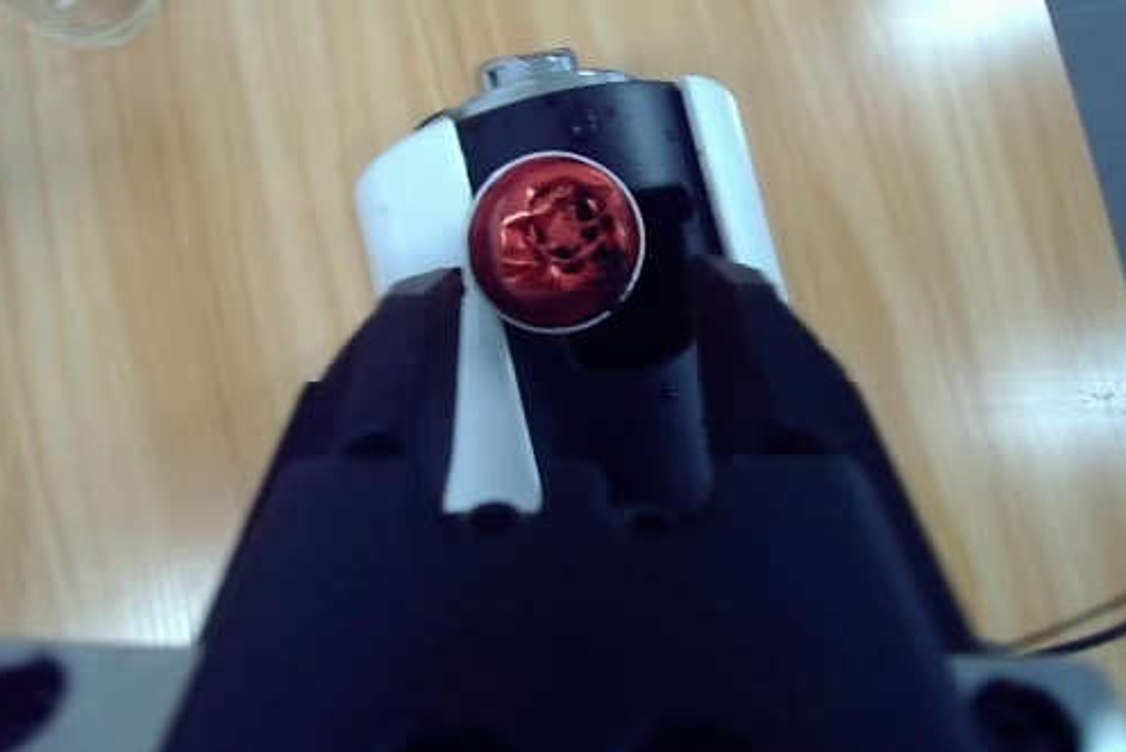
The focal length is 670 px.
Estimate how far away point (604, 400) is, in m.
0.133
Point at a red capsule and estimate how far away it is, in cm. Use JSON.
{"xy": [557, 239], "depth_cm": 12.1}
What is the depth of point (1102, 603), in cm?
39.1
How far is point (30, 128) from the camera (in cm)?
32.8
